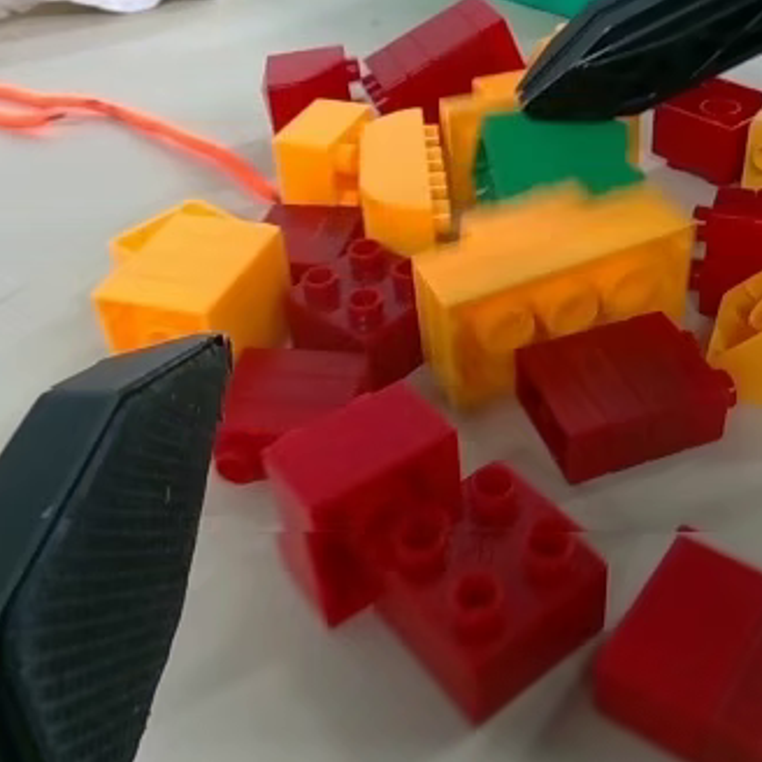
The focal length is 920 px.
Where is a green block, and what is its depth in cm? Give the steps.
Position in the image: (526, 154)
Opposite edges: (477, 159), (626, 149)
Size in the image = sqrt((626 - 477)**2 + (159 - 149)**2) = 149 px
Real size ~ 3.9 cm
Distance = focal length * real size / size in the image = 920 * 3.9 / 149 = 24.1 cm
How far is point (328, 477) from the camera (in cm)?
15.6
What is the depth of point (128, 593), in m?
0.07
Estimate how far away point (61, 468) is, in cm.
6.8
